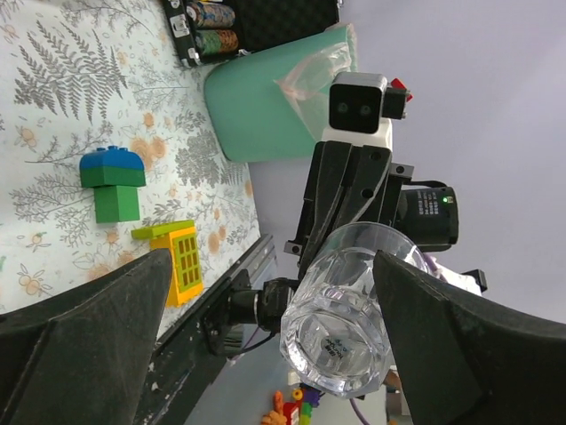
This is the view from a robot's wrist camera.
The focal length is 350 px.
viewer distance to the spot at pixel (240, 238):
732 mm
the spot at pixel (80, 188) → the spot at pixel (94, 382) length:
319 mm
viewer distance to the spot at pixel (80, 188):
353 mm
farther from camera (the spot at pixel (95, 265) vs the spot at pixel (439, 349)):
The spot at pixel (95, 265)
